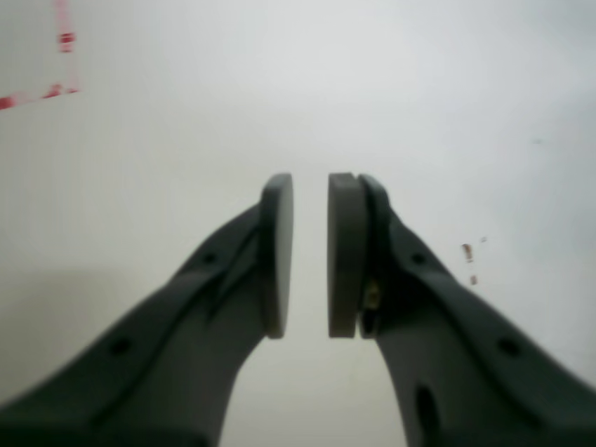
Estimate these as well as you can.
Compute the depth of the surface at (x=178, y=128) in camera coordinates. I'd say 25 centimetres.
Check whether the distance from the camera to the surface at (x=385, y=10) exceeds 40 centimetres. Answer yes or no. no
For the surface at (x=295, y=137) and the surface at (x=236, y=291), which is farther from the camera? The surface at (x=295, y=137) is farther.
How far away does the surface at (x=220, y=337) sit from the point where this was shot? Approximately 8 centimetres.
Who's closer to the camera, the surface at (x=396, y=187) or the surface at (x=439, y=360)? The surface at (x=439, y=360) is nearer.
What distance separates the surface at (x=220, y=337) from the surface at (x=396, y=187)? I'd say 16 centimetres.
